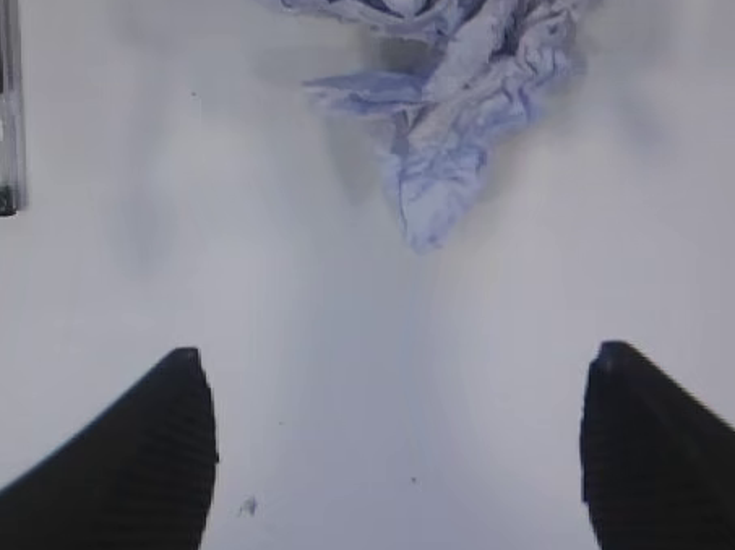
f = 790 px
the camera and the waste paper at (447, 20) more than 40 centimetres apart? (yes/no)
No.
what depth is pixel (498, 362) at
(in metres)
About 0.250 metres.
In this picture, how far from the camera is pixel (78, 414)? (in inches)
About 11.2 inches.
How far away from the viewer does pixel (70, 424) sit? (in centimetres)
About 28.5 centimetres.
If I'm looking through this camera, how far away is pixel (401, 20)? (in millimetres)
About 199 millimetres.
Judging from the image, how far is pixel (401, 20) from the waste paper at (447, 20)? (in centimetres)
About 1.3 centimetres.
